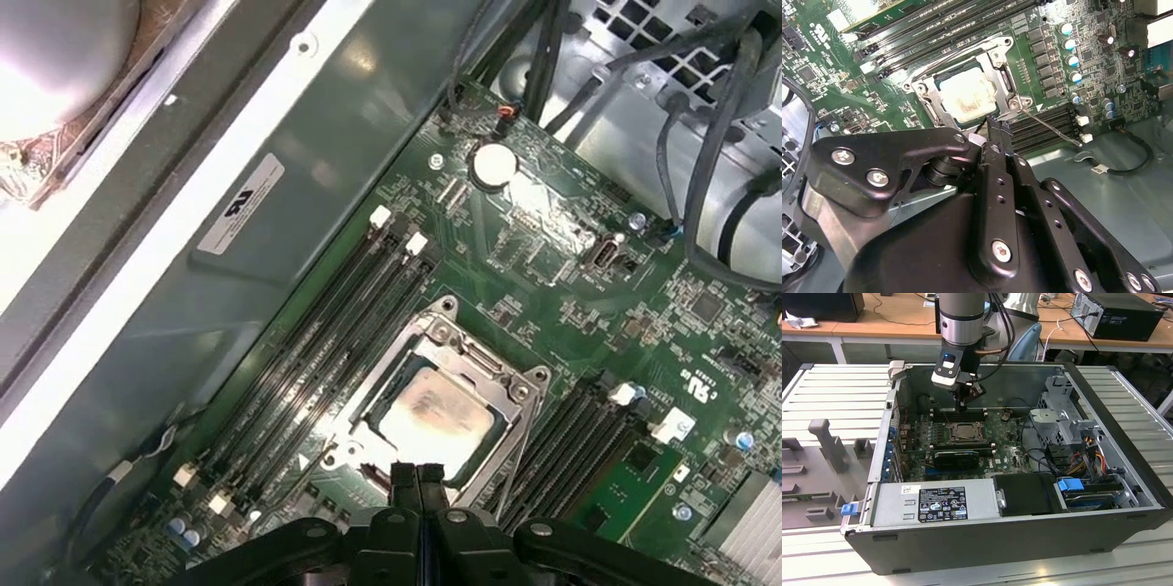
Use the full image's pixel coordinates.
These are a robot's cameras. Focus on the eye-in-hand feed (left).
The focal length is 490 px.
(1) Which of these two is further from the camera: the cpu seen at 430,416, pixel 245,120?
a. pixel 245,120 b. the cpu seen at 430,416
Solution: b
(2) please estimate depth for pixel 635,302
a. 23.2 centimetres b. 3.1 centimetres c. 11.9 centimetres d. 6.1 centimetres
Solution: a
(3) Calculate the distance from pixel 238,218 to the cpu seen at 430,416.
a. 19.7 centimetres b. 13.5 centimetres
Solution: b
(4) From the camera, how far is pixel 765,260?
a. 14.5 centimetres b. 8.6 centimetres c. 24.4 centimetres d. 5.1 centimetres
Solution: c
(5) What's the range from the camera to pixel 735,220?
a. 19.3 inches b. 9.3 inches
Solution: b
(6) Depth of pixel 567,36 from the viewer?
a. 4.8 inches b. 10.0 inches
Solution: b
